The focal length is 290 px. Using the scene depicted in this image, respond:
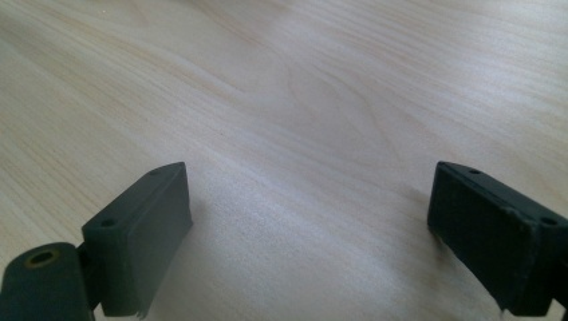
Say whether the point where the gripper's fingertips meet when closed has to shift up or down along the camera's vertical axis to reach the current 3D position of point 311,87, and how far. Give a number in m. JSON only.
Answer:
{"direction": "up", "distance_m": 0.039}

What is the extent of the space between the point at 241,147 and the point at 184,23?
0.083m

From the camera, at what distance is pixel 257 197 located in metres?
0.105

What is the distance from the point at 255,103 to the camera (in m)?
0.125

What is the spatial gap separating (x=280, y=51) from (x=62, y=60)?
0.104 metres

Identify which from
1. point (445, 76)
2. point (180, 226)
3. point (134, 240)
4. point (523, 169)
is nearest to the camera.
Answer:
point (134, 240)

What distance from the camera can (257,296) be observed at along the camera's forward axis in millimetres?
90

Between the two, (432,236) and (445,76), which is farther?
(445,76)

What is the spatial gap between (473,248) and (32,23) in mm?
216

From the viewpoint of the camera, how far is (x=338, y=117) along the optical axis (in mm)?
121

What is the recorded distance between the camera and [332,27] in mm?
148

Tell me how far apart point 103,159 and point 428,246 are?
0.123 meters

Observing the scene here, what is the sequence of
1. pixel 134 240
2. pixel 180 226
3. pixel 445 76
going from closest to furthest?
pixel 134 240, pixel 180 226, pixel 445 76

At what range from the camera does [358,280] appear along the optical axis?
0.302 feet

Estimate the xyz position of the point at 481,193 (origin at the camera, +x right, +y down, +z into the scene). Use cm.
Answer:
(4.6, 0.8, 6.8)

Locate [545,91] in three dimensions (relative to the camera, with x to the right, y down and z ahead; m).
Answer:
(0.116, -0.030, 0.127)

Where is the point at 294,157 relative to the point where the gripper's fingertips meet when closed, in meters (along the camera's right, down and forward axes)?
(-0.005, -0.008, 0.000)

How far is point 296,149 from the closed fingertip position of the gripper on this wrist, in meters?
0.012

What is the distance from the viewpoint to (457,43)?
0.466 ft

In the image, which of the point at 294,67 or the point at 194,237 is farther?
the point at 294,67

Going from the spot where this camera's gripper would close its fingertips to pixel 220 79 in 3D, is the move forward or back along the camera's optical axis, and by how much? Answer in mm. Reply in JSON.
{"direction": "forward", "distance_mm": 19}

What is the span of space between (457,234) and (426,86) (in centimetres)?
7.7

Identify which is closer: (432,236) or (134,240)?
(134,240)

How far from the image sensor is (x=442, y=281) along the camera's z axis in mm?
91

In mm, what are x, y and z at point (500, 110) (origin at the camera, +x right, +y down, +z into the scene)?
(92, -21, 123)

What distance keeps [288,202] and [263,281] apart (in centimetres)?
2.8

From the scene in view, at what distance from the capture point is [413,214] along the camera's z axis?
0.102m
